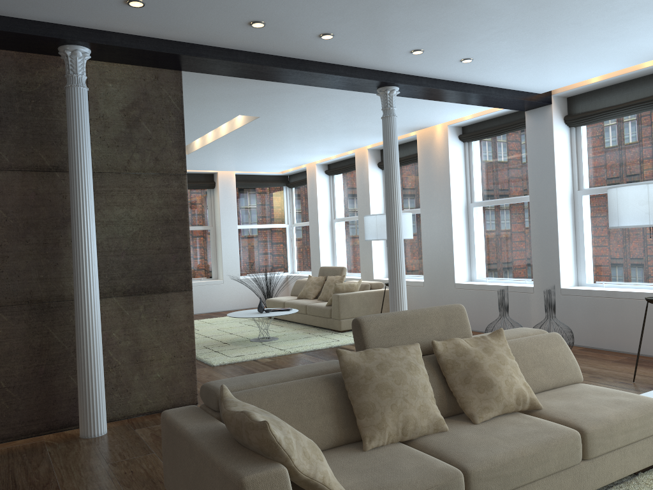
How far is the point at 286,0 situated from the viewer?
382cm

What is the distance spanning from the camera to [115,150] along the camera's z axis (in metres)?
4.61

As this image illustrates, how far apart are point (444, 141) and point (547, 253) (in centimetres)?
240

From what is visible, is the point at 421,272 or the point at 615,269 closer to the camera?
the point at 615,269

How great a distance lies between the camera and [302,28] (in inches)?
170

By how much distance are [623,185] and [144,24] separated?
13.3 ft

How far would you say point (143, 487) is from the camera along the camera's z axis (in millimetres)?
3244

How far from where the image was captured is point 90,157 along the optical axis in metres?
4.28

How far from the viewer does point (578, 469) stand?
276 centimetres

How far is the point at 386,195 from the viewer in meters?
5.76

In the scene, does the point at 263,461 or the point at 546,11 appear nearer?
the point at 263,461

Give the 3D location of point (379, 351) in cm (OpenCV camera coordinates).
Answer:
(27, 54, 287)

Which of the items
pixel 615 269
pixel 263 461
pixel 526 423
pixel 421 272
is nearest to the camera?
pixel 263 461

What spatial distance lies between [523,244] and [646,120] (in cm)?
215

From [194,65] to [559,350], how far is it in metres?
3.57

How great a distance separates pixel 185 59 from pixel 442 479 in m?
3.72

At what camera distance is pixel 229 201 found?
12303 mm

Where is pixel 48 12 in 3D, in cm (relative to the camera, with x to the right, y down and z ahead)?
(-188, -157, 382)

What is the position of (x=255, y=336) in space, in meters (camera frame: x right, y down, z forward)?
(-1.06, 1.36, 8.41)

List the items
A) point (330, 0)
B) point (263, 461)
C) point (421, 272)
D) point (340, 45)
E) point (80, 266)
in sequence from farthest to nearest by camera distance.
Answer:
point (421, 272) > point (340, 45) > point (80, 266) > point (330, 0) > point (263, 461)

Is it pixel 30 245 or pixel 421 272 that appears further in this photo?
pixel 421 272

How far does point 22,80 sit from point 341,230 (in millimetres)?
7787

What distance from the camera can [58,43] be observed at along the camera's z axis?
4.11 metres
